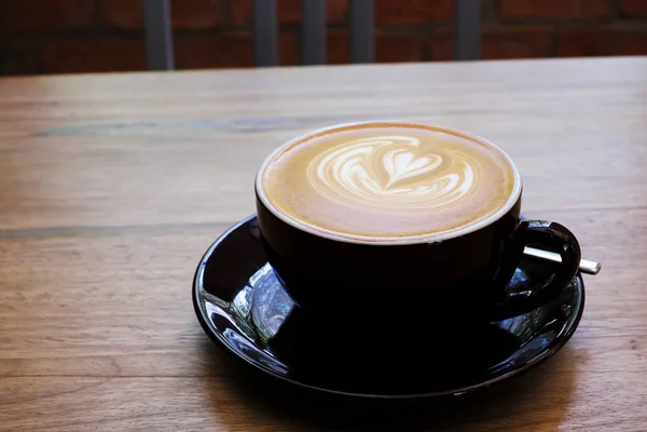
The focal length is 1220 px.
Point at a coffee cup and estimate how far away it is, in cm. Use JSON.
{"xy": [403, 225], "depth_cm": 46.6}
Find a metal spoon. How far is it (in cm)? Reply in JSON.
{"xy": [558, 258], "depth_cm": 51.2}
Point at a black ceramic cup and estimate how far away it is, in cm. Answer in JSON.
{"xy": [417, 267], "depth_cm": 45.2}
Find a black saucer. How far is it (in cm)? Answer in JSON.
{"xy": [368, 346], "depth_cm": 46.8}
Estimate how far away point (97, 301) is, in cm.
52.3
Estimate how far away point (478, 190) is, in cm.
49.3
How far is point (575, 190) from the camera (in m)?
0.621
